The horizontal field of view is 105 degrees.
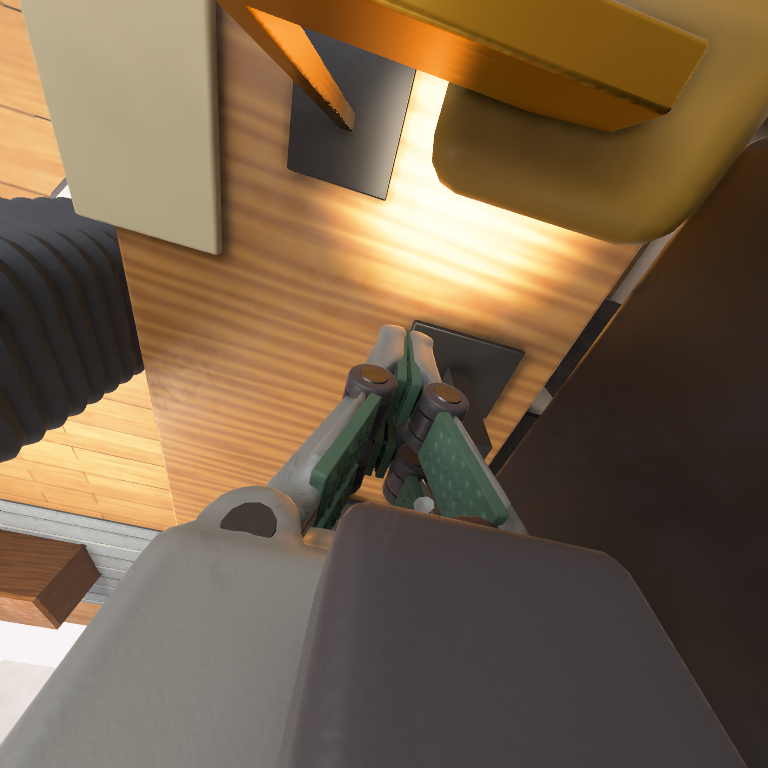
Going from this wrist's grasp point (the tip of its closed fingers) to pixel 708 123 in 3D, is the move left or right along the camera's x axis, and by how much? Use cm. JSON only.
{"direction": "right", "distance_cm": 10.9}

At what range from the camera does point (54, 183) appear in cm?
105.2

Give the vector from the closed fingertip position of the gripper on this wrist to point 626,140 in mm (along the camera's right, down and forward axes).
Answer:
(88, -95, -26)

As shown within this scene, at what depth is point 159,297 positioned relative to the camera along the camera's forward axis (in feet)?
1.467

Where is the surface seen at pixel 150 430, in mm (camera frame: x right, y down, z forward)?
(-1348, 269, 1699)

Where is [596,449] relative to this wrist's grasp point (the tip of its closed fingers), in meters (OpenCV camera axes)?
(0.112, 0.032, 0.023)

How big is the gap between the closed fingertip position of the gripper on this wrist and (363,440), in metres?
0.057

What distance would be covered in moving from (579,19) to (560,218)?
67 millimetres

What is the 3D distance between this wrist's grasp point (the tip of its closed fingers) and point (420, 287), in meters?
0.317

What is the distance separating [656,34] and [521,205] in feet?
0.197

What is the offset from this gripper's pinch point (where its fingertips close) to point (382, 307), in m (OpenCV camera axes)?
(-0.006, -0.116, 0.299)

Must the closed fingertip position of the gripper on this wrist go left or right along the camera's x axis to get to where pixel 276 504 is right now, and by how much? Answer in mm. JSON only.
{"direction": "left", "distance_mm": 22}

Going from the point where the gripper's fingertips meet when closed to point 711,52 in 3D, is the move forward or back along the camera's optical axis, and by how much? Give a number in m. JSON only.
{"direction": "back", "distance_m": 0.041}

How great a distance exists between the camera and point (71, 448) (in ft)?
5.987

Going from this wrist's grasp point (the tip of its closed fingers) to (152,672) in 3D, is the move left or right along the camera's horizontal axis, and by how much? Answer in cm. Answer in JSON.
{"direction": "left", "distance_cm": 2.7}

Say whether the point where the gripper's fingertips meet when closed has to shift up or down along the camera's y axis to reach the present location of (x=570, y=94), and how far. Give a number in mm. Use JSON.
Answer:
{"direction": "up", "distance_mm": 95}

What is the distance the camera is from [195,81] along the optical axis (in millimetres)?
301

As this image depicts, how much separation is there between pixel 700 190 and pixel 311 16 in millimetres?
153

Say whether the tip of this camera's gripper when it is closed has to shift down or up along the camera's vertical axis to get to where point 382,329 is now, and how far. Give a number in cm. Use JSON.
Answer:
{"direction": "up", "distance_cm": 2.7}

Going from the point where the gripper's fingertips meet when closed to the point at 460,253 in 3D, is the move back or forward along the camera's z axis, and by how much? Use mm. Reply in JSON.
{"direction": "forward", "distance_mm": 253}
